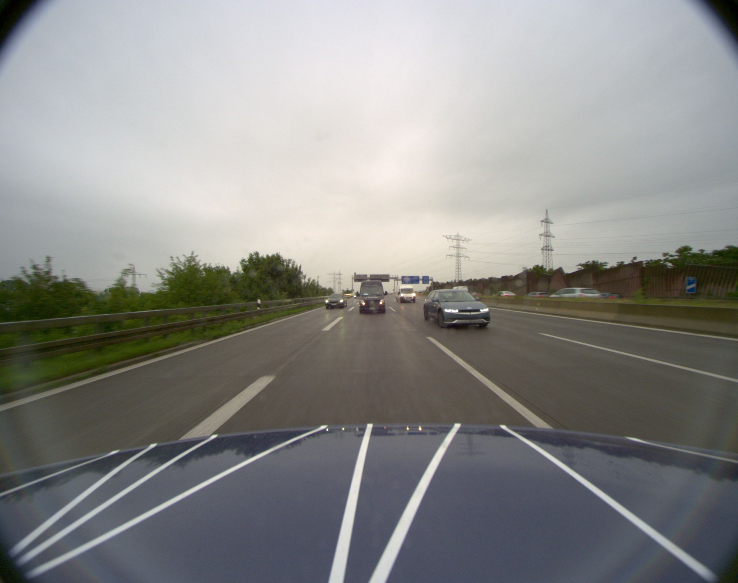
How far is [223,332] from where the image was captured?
35.4ft

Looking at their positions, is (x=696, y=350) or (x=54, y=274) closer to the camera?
(x=696, y=350)

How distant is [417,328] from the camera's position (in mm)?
11668

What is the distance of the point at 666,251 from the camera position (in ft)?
123

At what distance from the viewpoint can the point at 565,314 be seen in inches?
546

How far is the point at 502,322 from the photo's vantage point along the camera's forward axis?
504 inches

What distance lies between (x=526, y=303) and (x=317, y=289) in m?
48.3

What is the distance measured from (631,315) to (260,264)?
3366 cm

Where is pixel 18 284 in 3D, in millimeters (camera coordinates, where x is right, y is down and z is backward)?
(-17565, -492, -12920)

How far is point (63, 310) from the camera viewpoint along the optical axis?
1311 centimetres

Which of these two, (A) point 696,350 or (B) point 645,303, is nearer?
(A) point 696,350

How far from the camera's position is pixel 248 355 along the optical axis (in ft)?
24.0

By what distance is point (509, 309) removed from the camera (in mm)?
19566

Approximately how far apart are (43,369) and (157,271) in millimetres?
14030

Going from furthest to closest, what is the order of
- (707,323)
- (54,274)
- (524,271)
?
1. (524,271)
2. (54,274)
3. (707,323)

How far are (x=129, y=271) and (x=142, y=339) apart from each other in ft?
13.3

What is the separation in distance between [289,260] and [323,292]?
2320 cm

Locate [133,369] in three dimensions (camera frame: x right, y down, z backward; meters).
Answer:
(-5.69, 1.79, -6.21)

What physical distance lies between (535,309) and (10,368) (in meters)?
20.8

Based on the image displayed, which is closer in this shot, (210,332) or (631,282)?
(210,332)

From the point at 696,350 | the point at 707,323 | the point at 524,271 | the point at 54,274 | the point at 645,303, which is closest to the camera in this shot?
the point at 696,350

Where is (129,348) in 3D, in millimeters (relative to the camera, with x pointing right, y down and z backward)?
(-6752, 1517, -7271)

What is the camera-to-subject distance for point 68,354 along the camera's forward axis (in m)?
5.33
